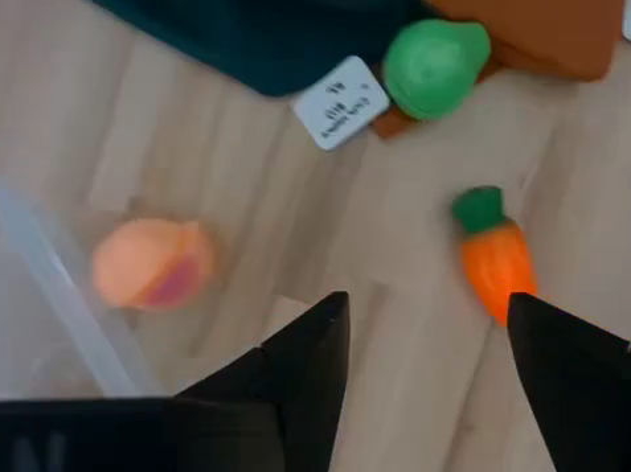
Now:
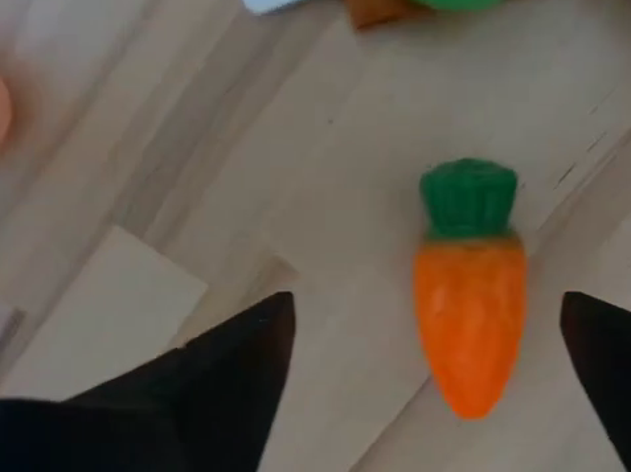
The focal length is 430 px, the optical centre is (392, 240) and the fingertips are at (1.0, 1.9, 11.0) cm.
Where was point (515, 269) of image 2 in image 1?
[518, 237]
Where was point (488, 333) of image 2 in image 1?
[517, 276]
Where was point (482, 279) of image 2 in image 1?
[502, 248]
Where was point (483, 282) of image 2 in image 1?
[503, 249]
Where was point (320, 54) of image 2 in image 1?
[367, 161]
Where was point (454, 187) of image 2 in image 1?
[472, 206]
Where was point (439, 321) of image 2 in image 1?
[488, 279]
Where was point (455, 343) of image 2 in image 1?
[501, 289]
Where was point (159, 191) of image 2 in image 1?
[299, 266]
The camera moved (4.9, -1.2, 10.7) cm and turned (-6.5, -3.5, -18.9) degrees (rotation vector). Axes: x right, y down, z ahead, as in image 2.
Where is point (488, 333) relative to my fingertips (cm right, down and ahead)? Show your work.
Same point in image 1: (517, 276)
Lens distortion: small
With the camera's turn undone = (517, 276) rotated by (6.5, 3.5, 18.9) degrees = (534, 271)
Shift in y = 271 - 333 = -62 px
Pixels from centre = 271 - 240 = 31 px
Depth = (focal length × move down - pixels from centre × move ahead) / shift = (430 × (-1.2) - 31 × 10.7) / (-62) = (-516 - 331.7) / (-62) = -847.7 / (-62) = 13.7 cm
Right of the camera = (x - centre x) × depth / focal length = (488 - 392) × 13.7 / 430 = 3.1 cm
Down from the camera = (y - centre y) × depth / focal length = (333 - 240) × 13.7 / 430 = 3.0 cm
From the fingertips = (right, down, depth) - fingertips = (3.1, 3.0, 13.7) - (1.0, 1.9, 11.0) = (2.1, 1.1, 2.7) cm
If I closed now, would that point be between the fingertips? no
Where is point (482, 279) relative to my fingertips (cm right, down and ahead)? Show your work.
Same point in image 1: (502, 248)
Lens distortion: small
With the camera's turn undone = (502, 248) rotated by (6.5, 3.5, 18.9) degrees = (529, 240)
Shift in x = 529 - 482 = 47 px
Pixels from centre = 529 - 392 = 137 px
Depth = (focal length × move right - pixels from centre × move ahead) / shift = (430 × 4.9 - 137 × 10.7) / 47 = (2107 - 1465.9) / 47 = 641.1 / 47 = 13.6 cm
Right of the camera = (x - centre x) × depth / focal length = (482 - 392) × 13.6 / 430 = 2.8 cm
Down from the camera = (y - centre y) × depth / focal length = (279 - 240) × 13.6 / 430 = 1.2 cm
From the fingertips = (right, down, depth) - fingertips = (2.8, 1.2, 13.6) - (1.0, 1.9, 11.0) = (1.8, -0.7, 2.6) cm
If I closed now, would that point be between the fingertips? no
